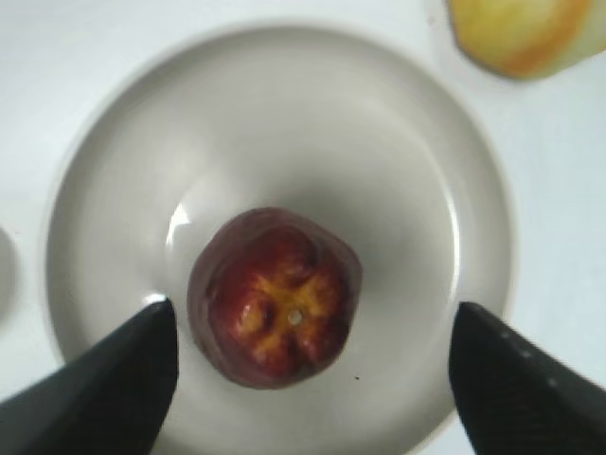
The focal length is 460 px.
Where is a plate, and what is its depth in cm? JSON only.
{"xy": [408, 170], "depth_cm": 27.3}
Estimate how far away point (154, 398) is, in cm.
10.4
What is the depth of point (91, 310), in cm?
24.3
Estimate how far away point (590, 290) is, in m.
0.29
